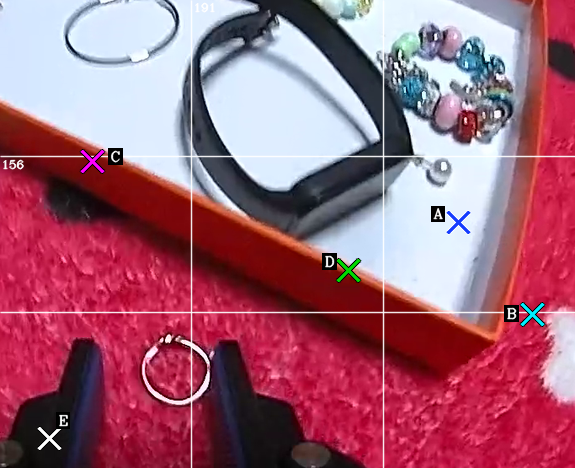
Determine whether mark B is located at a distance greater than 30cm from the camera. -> no
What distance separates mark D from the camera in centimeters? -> 11.6
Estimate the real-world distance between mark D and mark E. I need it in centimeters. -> 7.2
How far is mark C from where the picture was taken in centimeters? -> 13.1
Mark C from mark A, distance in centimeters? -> 11.4
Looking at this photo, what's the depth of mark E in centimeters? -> 7.8
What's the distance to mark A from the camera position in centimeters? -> 16.3
